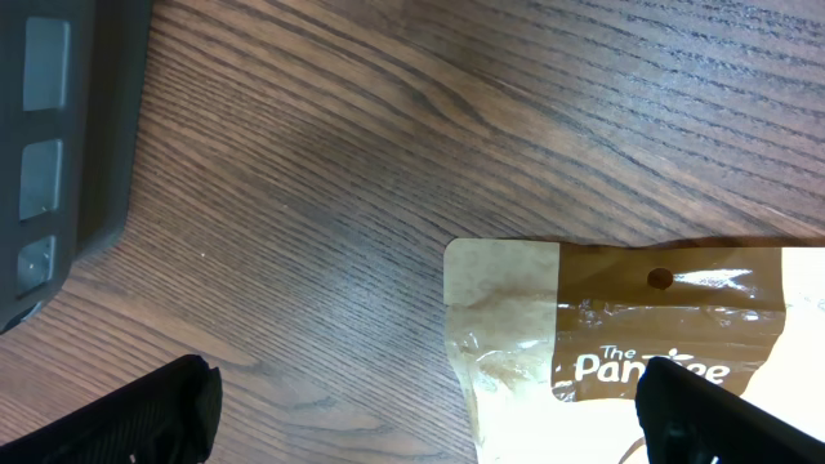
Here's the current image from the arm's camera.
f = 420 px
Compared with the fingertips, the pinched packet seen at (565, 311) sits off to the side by 2.2 in to the right.
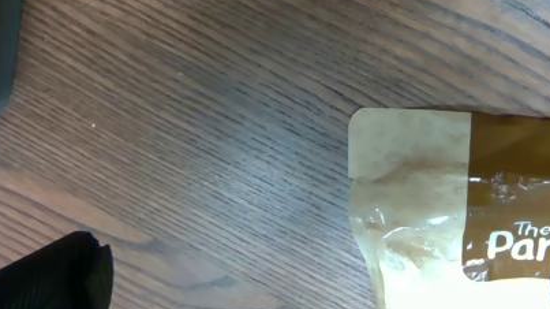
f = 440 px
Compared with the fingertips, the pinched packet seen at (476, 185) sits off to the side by 2.2 in to the right.
